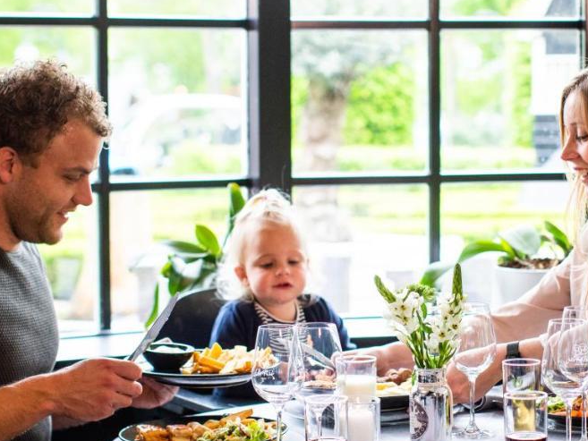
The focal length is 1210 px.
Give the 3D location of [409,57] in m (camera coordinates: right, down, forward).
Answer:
(0.37, -0.53, 3.89)

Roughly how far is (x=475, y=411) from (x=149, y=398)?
66 cm

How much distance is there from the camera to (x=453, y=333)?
209cm

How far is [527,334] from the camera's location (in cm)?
293

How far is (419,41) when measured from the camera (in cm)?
389

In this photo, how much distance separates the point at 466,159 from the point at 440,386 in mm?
1923

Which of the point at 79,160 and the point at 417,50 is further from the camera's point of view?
the point at 417,50

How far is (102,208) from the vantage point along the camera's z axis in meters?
3.70

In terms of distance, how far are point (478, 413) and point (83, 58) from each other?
185 centimetres

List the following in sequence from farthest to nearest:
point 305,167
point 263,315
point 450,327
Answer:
point 305,167 > point 263,315 > point 450,327

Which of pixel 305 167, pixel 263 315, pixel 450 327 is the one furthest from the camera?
pixel 305 167

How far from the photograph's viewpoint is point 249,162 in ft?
12.6

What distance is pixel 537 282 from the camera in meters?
3.56

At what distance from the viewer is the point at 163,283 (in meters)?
3.72

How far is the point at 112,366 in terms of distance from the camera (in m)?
2.08

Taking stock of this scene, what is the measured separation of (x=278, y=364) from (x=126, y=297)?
186 cm

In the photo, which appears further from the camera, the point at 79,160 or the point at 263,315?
the point at 263,315

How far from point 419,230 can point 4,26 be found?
1.43 m

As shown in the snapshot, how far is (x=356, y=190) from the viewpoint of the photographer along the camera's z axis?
3913mm

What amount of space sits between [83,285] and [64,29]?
784mm

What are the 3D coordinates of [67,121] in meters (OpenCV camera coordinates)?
(-0.42, -0.18, 2.29)

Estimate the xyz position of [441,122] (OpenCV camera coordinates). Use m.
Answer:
(0.48, -0.32, 3.90)

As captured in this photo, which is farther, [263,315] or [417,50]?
[417,50]
